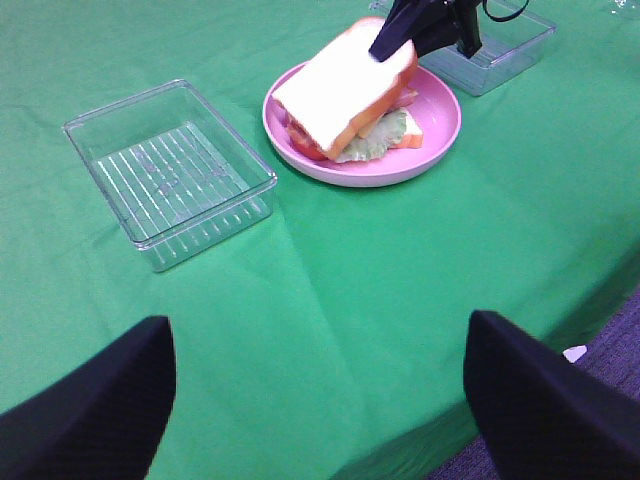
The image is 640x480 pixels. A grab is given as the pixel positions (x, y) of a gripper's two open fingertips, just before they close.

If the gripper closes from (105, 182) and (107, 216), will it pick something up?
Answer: No

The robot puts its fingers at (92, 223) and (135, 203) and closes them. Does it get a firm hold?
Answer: Yes

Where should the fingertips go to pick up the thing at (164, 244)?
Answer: [[195, 144], [241, 127]]

